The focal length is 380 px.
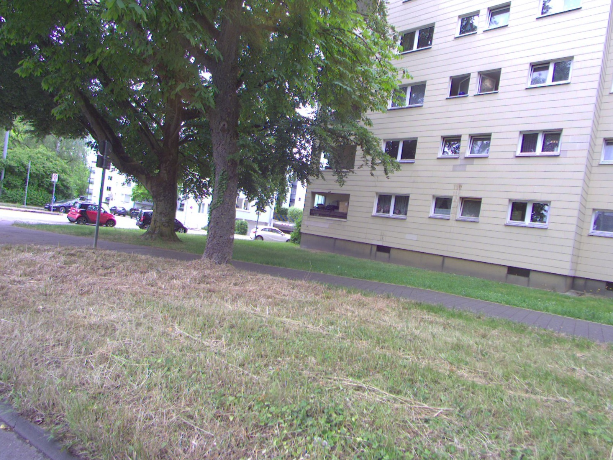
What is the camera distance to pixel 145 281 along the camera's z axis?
20.4 ft

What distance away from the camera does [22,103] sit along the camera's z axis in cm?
1443

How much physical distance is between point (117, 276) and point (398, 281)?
7.65 meters

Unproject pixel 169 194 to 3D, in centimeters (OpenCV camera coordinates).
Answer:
(-566, -140, 1560)

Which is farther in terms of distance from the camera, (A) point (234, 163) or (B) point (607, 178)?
(B) point (607, 178)

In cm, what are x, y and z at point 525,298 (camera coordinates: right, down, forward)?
(600, 182, 1029)

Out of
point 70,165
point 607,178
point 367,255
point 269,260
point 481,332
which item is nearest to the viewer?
point 481,332

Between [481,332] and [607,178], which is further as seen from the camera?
[607,178]

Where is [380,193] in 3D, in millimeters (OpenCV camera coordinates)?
(3758, -1805, 19340)

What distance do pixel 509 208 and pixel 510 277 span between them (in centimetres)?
266

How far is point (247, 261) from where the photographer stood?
12.5 meters

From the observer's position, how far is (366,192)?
65.0 feet

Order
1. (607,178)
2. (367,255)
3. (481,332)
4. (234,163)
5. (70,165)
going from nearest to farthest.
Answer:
(481,332) < (234,163) < (607,178) < (367,255) < (70,165)

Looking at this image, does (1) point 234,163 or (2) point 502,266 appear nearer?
(1) point 234,163

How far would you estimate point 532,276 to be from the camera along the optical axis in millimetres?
14401

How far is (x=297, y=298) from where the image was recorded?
5.98 meters

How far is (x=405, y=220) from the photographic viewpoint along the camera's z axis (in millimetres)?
18153

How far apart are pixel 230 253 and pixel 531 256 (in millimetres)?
12105

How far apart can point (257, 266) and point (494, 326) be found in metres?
6.93

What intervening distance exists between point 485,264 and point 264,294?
41.1 ft

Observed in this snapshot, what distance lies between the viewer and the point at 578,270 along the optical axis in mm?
14648

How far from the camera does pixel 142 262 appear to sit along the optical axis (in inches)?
320

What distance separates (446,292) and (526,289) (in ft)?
16.0
